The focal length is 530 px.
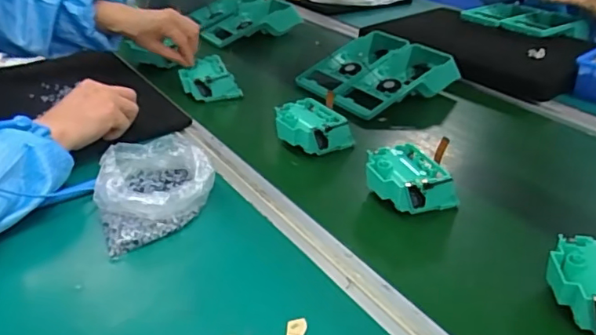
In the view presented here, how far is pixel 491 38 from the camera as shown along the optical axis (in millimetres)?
951

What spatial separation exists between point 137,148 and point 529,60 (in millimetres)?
640

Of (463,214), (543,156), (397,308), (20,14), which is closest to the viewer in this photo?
(397,308)

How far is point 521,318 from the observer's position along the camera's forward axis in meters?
0.41

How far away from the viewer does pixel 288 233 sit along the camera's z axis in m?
0.49

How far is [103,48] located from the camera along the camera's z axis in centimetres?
77.7

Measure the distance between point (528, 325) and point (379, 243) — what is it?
0.14 metres

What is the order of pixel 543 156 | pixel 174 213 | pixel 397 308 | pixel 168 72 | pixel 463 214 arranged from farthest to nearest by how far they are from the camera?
pixel 168 72 > pixel 543 156 > pixel 463 214 > pixel 174 213 > pixel 397 308

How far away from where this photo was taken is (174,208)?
0.49 meters

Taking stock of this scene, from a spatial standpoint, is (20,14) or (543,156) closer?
(543,156)

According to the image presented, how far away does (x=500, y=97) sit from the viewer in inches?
31.02

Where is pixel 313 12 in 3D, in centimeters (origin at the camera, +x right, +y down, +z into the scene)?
(3.4, -34.8, 119.9)

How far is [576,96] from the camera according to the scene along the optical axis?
2.564 feet

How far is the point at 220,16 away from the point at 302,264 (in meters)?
0.76

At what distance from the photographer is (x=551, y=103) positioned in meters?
0.77

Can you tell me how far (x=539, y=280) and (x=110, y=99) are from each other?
18.38 inches

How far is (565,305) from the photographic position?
1.342 ft

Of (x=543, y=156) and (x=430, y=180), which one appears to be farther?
(x=543, y=156)

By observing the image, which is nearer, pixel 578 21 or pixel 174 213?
pixel 174 213

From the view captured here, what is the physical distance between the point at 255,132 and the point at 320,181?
35.9 cm

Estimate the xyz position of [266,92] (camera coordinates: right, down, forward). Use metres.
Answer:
(-0.055, -0.129, 0.912)

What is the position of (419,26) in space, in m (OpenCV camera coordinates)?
(0.230, -0.269, 1.018)

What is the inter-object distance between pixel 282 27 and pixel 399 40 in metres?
0.29
